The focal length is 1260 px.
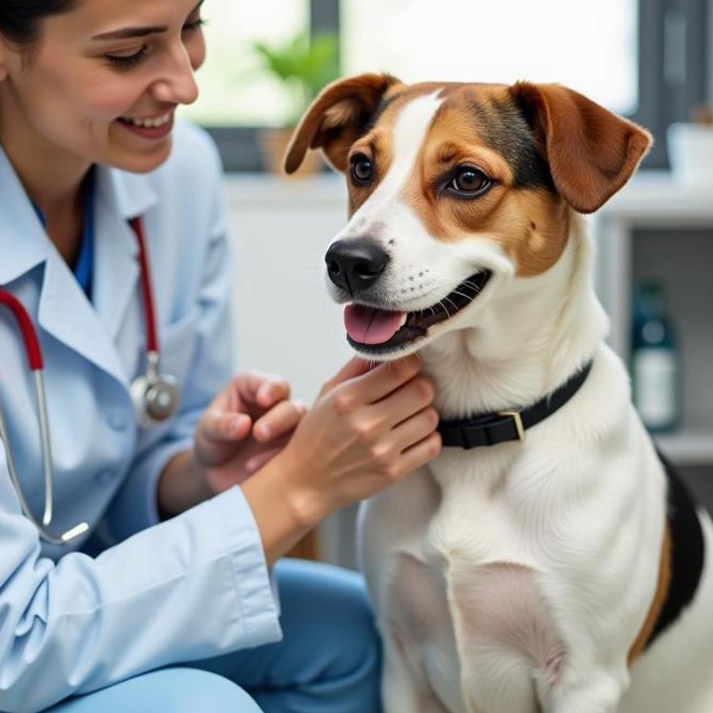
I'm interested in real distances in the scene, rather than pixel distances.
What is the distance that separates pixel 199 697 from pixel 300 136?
62 cm

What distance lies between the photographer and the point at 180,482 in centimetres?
157

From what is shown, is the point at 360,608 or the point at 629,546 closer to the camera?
the point at 629,546

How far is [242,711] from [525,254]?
0.55m

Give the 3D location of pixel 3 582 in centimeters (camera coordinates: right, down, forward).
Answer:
(-35, 22, 124)

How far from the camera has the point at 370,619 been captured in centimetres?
161

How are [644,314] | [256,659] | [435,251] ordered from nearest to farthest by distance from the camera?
[435,251] < [256,659] < [644,314]

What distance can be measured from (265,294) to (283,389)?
1.10 metres

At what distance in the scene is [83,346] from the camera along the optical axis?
1.40 meters

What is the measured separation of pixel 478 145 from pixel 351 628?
65 centimetres

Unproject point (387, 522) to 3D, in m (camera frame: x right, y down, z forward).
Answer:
(0.03, 0.18, 1.37)

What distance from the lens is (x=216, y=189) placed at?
5.65 feet

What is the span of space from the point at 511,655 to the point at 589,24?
75.0 inches

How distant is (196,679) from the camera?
131cm

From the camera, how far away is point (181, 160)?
168 cm

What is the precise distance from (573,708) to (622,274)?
1132 mm

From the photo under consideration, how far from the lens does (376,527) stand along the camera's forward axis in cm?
138

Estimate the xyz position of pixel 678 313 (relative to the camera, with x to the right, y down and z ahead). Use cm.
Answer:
(67, -9, 266)

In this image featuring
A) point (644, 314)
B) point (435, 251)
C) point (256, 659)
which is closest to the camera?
point (435, 251)

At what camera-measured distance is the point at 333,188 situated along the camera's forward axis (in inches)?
102

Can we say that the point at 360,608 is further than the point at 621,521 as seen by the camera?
Yes

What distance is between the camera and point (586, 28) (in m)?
2.86

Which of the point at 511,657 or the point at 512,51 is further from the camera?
the point at 512,51
